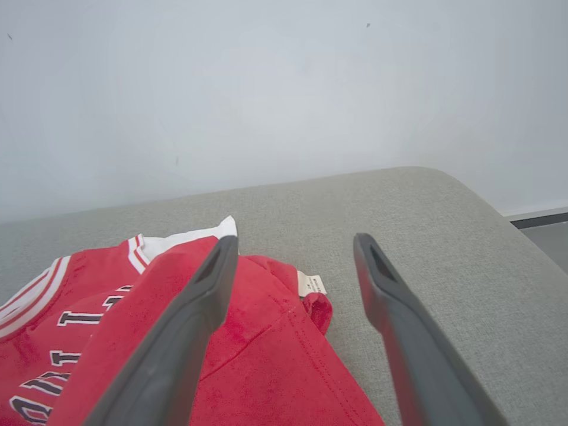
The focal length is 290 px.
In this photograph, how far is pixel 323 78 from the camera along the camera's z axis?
0.540m

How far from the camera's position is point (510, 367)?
20.5cm

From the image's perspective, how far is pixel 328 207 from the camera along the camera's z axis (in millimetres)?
403

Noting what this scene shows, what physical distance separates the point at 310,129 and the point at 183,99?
239mm

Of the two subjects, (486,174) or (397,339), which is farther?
(486,174)

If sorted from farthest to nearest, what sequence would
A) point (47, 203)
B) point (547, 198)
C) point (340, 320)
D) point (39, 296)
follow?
point (547, 198), point (47, 203), point (39, 296), point (340, 320)

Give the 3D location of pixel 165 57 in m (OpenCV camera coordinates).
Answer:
(-0.193, -0.256, 0.507)

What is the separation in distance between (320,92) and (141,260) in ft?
1.385

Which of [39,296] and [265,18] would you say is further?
[265,18]

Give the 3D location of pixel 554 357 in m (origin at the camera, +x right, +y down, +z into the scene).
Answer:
(0.224, 0.118, 0.206)

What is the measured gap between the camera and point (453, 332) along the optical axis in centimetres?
23.2

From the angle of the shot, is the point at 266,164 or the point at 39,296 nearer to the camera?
the point at 39,296

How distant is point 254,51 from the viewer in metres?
0.511

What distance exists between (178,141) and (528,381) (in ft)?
2.011

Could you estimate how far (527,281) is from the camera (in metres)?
0.270

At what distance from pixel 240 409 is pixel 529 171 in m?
0.837

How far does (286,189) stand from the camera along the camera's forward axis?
463 millimetres

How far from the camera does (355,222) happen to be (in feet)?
1.197

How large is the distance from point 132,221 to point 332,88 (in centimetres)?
40.9

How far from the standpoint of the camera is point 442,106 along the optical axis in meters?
0.577

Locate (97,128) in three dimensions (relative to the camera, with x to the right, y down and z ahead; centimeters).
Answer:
(-34.0, -15.5, 56.1)

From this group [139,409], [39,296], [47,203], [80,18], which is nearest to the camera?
[139,409]

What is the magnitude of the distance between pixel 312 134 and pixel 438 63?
0.879 feet
